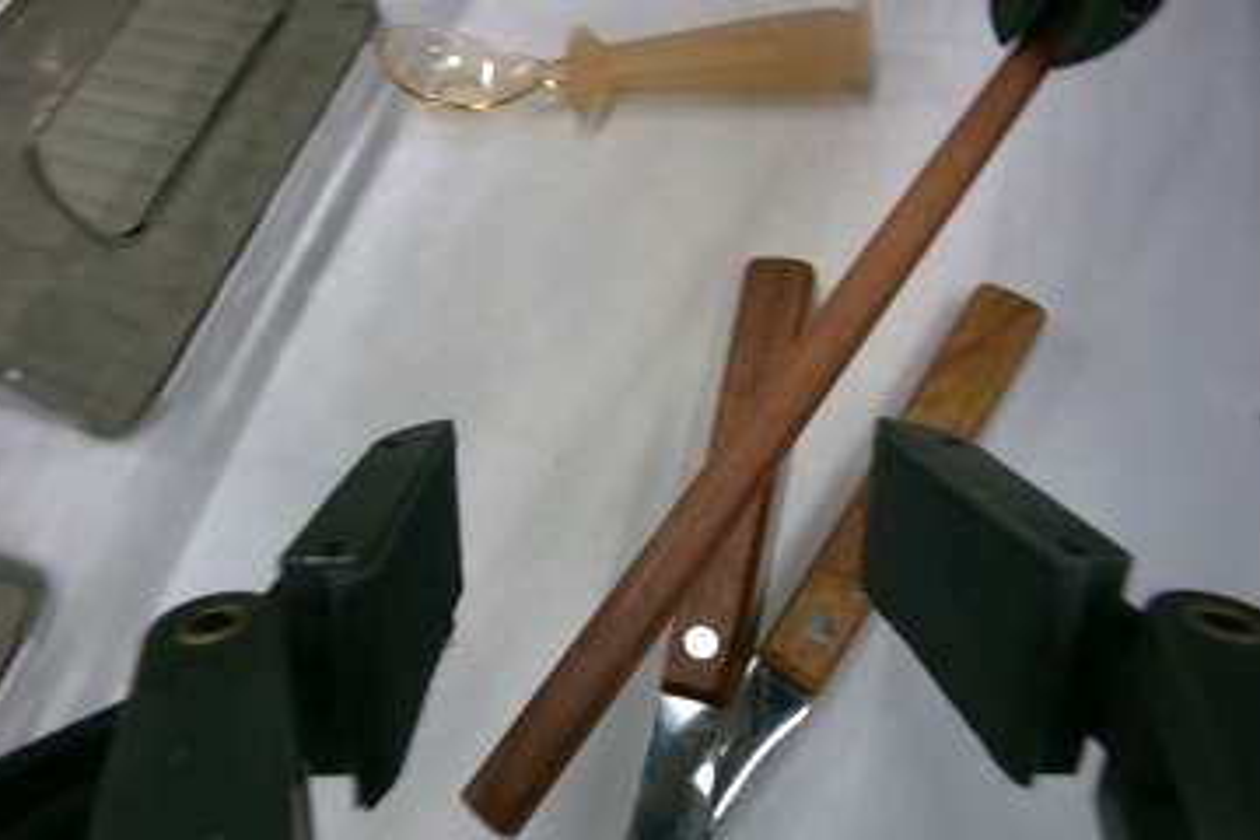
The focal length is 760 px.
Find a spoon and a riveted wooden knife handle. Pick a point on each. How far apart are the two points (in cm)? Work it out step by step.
Spoon: at (799, 50), depth ~ 19.3 cm
Riveted wooden knife handle: at (995, 327), depth ~ 16.1 cm
Difference in the image plane ~ 8.2 cm
Depth difference = 19.3 - 16.1 = 3.2 cm
Distance = sqrt(difference in the image plane**2 + depth difference**2) = sqrt(8.2**2 + 3.2**2) = 8.8 cm
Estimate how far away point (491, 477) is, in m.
0.169
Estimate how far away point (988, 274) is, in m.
0.179
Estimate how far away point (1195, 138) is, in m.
0.189
